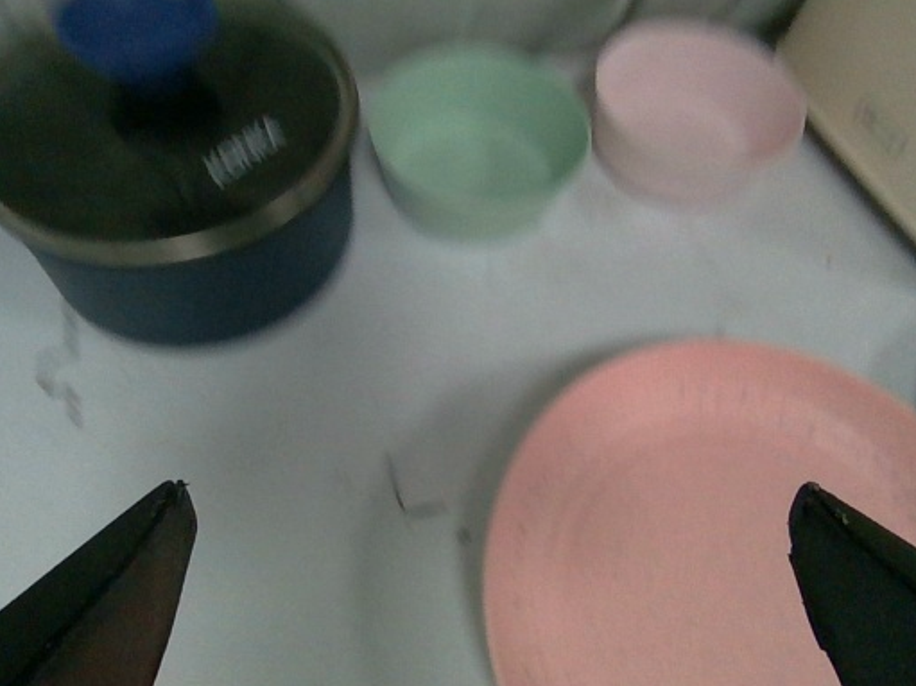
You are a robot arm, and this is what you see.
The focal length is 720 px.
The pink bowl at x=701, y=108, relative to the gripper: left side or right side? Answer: Right.
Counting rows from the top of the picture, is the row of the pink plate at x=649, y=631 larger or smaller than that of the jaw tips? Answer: Larger.
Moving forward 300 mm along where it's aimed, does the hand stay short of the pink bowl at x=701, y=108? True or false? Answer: True.
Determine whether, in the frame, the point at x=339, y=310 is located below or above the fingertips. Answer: Above.
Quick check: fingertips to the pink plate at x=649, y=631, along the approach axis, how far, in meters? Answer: Approximately 0.109 m.
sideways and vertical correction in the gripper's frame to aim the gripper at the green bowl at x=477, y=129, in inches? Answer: Right by 1.2 in / down by 1.4 in.
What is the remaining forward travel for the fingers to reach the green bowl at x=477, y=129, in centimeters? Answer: Approximately 35.4 cm.
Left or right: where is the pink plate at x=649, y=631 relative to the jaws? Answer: Right.
